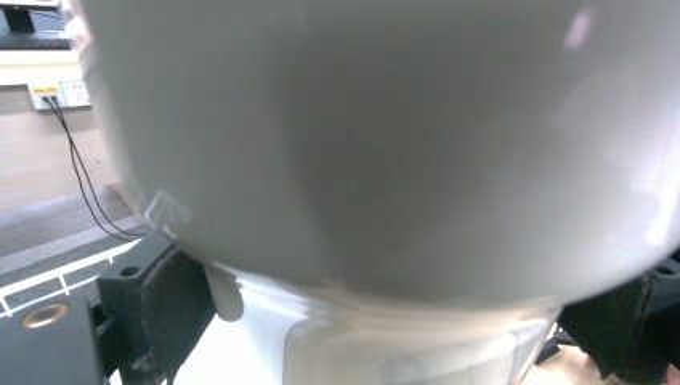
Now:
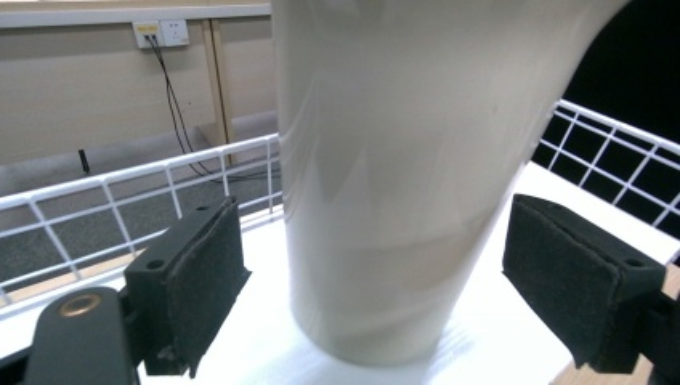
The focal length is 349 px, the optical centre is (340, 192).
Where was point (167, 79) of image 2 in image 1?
[70, 139]
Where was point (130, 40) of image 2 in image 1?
[25, 102]
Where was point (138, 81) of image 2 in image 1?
[35, 143]
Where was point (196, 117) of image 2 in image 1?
[107, 176]
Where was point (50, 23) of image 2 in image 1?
out of view
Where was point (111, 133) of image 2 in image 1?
[0, 200]
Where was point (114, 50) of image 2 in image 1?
[4, 113]
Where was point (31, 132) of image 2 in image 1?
out of view
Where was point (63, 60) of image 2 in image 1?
out of view
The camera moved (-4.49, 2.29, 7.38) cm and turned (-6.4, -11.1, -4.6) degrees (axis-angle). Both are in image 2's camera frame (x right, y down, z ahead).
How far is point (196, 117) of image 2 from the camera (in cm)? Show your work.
Match in image 1: (107, 176)
Lens distortion: small
Corrected for the turn = (107, 176) rotated by (6.4, 11.1, 4.6) degrees = (195, 126)
Shift in y = 126 - 117 = 9 px, too small to triangulate
Depth by eye ≈ 150.1 cm
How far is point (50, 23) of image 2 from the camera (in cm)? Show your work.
Match in image 1: out of view, so can't triangulate
Depth by eye ≈ 105.5 cm
